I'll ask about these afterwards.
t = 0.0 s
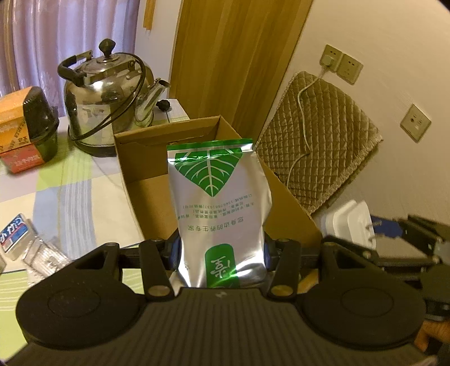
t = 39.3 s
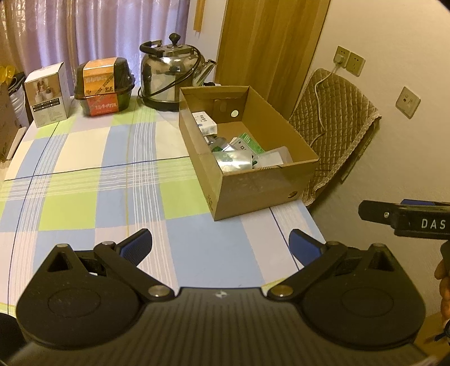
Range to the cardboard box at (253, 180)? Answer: 34.9 centimetres
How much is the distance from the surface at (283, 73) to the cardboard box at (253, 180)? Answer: 81.7 centimetres
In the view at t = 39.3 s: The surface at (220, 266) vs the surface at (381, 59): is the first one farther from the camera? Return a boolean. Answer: False
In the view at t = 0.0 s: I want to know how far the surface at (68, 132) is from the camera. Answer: 43.6 centimetres
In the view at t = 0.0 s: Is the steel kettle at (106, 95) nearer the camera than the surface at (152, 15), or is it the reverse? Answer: The steel kettle at (106, 95)
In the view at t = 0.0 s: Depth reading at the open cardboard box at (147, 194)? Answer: 39.7 centimetres
